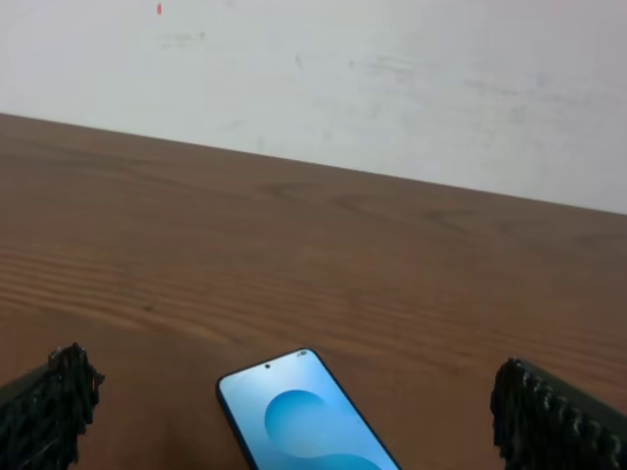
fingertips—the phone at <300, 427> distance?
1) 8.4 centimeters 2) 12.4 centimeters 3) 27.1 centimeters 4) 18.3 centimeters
4
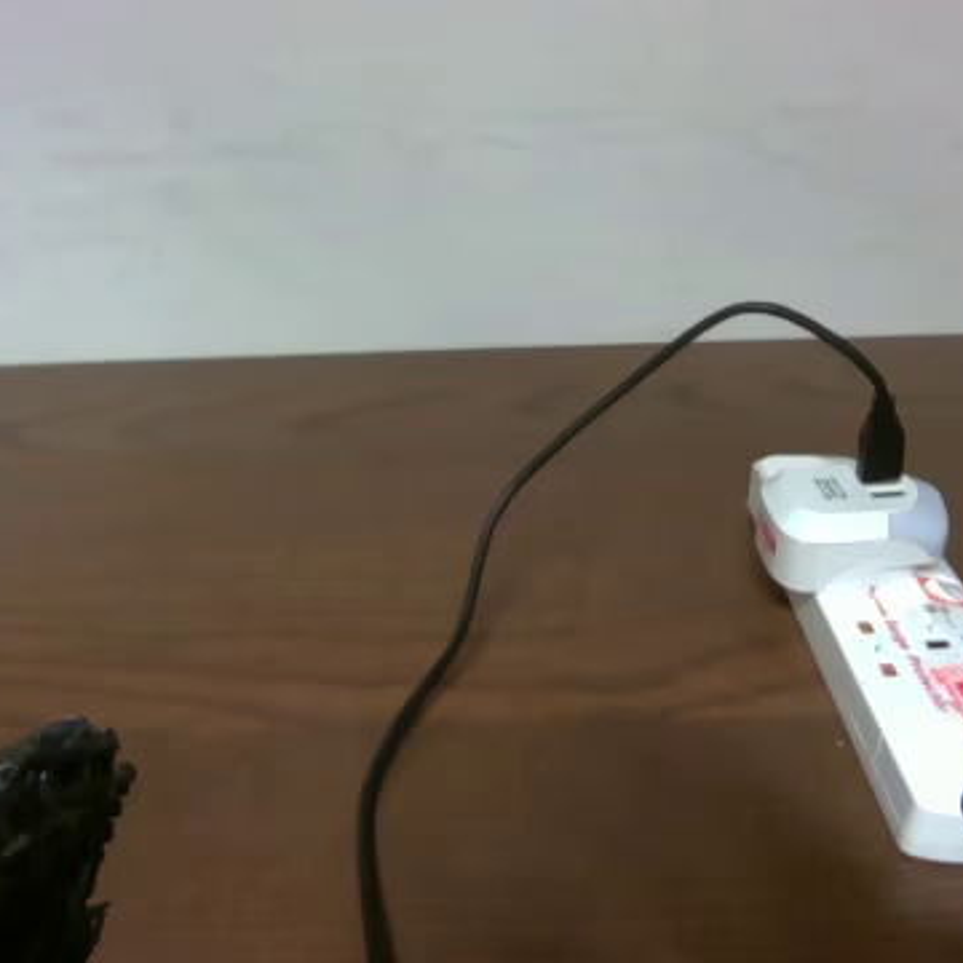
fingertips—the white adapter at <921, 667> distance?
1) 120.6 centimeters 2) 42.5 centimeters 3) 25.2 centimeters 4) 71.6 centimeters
3
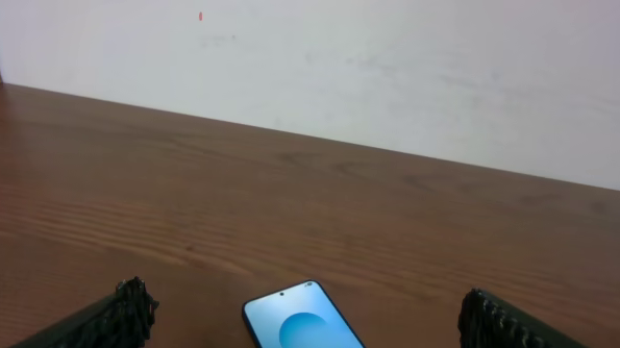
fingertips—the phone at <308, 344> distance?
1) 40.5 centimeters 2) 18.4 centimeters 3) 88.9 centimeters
2
